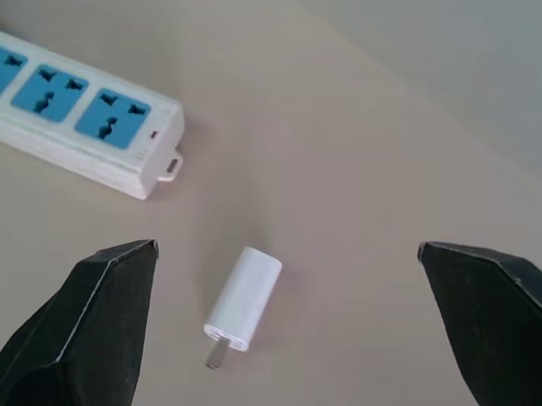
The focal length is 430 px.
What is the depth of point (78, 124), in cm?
23.1
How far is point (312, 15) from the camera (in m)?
0.35
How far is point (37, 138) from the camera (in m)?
0.23
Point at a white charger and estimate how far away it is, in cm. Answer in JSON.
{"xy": [230, 325], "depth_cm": 20.6}
